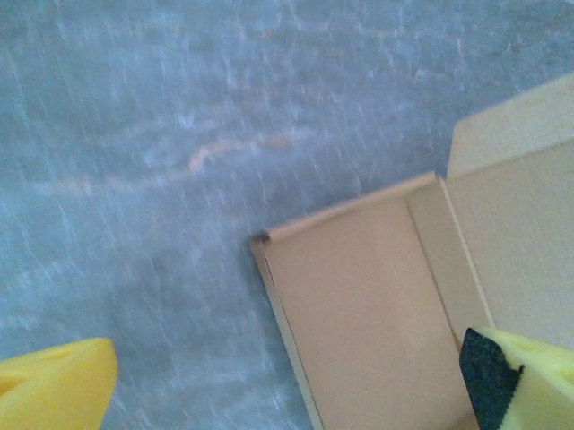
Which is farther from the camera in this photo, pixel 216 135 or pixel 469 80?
pixel 469 80

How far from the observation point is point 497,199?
235 mm

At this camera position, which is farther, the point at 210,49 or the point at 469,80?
the point at 469,80

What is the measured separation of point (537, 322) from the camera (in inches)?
9.29

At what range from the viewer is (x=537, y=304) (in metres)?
0.233

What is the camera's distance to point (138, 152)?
0.235m

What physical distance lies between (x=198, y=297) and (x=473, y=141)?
0.213m

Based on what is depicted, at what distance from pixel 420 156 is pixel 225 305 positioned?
207 mm

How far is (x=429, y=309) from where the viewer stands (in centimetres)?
29.0

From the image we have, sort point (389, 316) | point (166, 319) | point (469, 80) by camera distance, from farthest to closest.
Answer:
point (469, 80) → point (389, 316) → point (166, 319)

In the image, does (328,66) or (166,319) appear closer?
(166,319)

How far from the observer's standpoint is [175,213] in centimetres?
23.7

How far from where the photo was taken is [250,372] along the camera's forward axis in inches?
9.43

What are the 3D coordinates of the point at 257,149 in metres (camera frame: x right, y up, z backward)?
(-0.018, 0.049, -0.262)

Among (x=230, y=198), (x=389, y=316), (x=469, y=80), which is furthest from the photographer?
(x=469, y=80)

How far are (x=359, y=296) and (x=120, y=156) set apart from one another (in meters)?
0.198

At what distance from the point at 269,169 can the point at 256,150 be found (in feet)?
0.058

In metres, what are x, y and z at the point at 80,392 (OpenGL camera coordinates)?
(-0.045, -0.039, -0.078)

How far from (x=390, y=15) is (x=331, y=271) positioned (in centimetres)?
23.9

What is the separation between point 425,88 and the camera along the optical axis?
1.051 feet

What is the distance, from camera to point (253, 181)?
258 millimetres

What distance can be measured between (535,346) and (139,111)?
24.4 cm

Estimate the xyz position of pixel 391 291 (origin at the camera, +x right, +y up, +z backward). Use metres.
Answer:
(0.087, -0.061, -0.281)
